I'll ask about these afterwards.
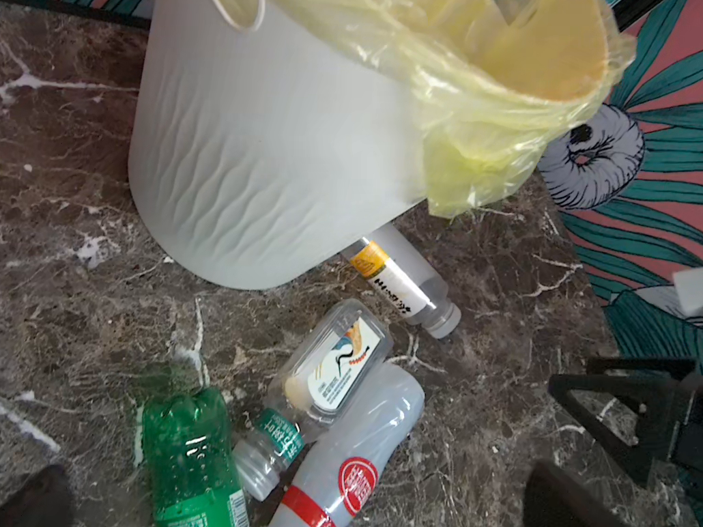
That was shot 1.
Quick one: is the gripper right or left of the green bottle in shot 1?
right
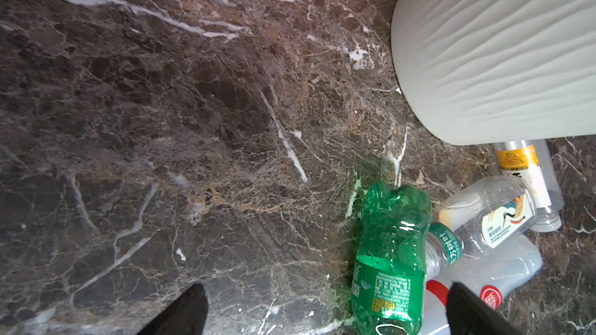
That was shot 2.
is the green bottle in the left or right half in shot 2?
right
